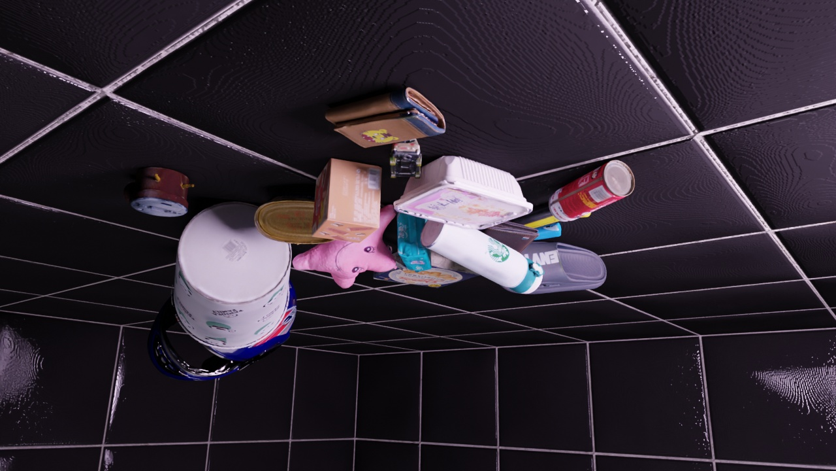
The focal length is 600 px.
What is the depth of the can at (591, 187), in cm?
87.4
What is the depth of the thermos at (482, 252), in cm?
100.8
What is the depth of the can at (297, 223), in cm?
96.1
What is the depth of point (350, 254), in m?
1.009
